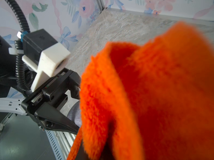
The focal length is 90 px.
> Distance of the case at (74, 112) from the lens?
About 14.8 centimeters.
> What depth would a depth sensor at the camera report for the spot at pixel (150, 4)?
About 53.3 centimeters.
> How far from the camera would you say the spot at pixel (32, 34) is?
About 9.2 centimeters.
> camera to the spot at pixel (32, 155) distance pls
About 43.3 centimeters.
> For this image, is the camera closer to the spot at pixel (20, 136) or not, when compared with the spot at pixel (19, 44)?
No.
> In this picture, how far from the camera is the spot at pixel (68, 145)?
About 40.5 centimeters.
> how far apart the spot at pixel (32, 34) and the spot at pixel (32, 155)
About 62.7 centimeters.
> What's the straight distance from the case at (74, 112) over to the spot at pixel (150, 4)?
About 65.0 centimeters.
